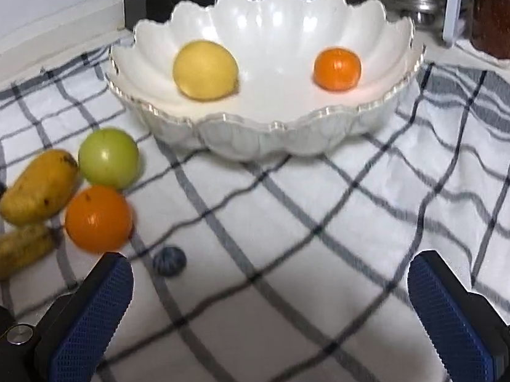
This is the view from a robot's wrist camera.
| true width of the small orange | 5 centimetres |
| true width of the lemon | 6 centimetres |
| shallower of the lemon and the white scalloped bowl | the white scalloped bowl |
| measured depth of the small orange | 34 centimetres |
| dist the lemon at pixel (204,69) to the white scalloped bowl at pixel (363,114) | 15 centimetres |
